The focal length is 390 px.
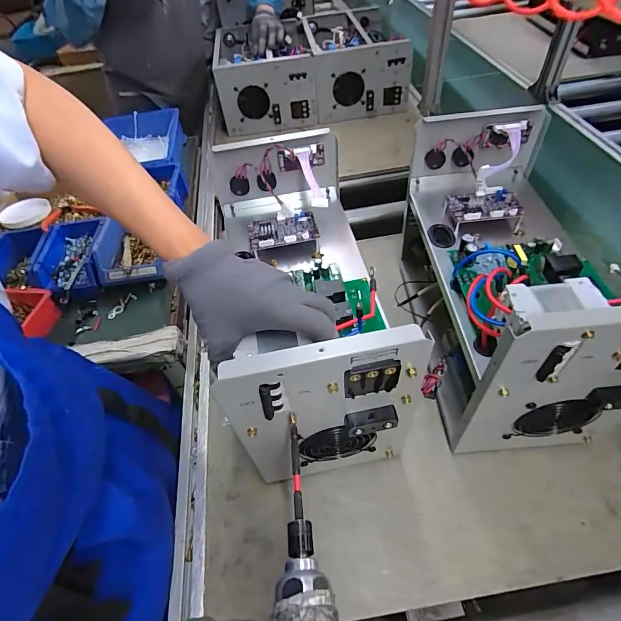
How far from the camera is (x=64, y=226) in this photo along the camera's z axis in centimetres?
76.9

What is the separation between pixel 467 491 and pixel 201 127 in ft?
4.105

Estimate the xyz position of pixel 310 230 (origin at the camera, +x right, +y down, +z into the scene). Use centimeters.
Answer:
(0.0, -10.8, 52.1)

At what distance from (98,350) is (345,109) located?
3.003 ft

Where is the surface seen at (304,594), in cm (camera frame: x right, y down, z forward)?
(-0.4, 17.7, 23.9)

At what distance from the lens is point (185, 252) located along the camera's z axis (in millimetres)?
316

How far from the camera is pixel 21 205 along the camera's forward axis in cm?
86.2

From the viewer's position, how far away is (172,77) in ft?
3.744

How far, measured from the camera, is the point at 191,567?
1.511 feet

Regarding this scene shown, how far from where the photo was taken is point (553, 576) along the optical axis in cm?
42.1

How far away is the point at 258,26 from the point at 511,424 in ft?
3.814

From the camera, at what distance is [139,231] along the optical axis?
0.317m

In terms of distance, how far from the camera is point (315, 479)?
49.5cm

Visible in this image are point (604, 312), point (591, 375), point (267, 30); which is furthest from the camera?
point (267, 30)

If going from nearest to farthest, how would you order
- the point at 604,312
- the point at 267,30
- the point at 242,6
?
the point at 604,312 < the point at 267,30 < the point at 242,6

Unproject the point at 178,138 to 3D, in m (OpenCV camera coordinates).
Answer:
(-0.367, -0.478, 1.071)

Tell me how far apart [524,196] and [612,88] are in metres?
1.032

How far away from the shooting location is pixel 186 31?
1.080 meters

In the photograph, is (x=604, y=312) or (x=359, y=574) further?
(x=359, y=574)

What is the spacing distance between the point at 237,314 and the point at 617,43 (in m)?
1.573

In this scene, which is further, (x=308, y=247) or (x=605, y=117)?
(x=605, y=117)

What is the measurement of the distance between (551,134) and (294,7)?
105.0 cm

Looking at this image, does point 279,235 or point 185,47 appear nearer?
point 279,235
